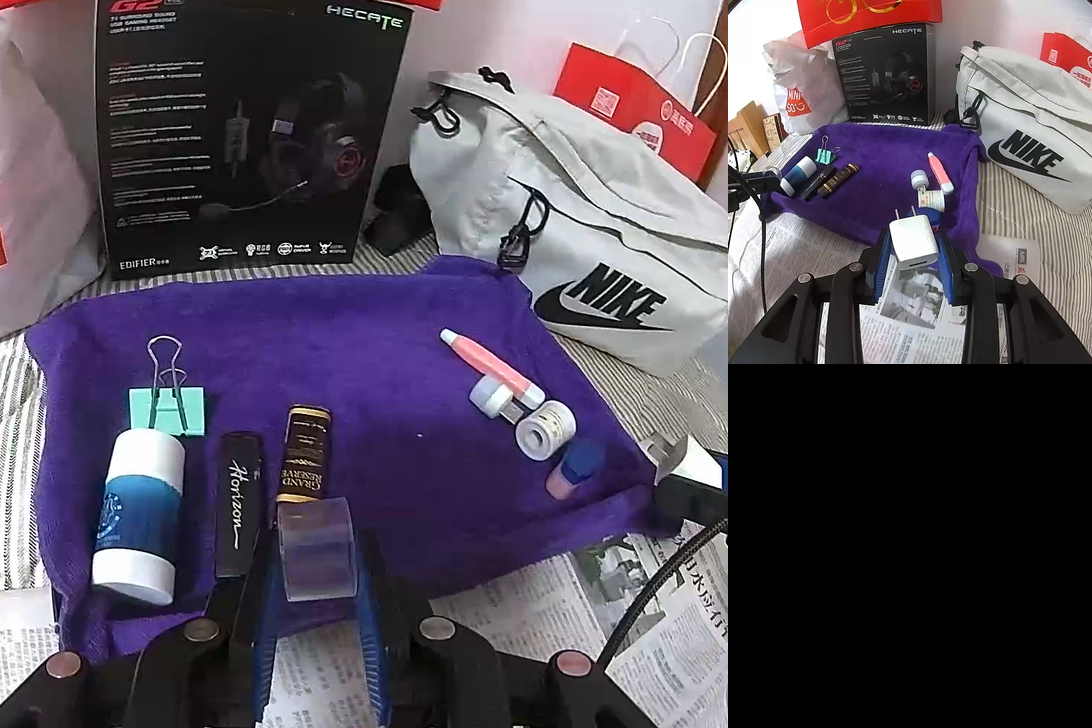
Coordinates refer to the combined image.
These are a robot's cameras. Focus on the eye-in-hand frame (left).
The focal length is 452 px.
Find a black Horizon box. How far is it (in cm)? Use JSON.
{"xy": [239, 499], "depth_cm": 21.0}
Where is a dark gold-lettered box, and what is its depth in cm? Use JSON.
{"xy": [305, 458], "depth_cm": 23.1}
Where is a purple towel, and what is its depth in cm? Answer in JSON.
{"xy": [360, 360], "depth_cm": 29.7}
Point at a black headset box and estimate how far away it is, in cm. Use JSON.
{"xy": [250, 132], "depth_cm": 26.2}
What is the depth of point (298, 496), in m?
0.22
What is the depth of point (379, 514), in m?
0.23
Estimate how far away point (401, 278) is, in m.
0.31
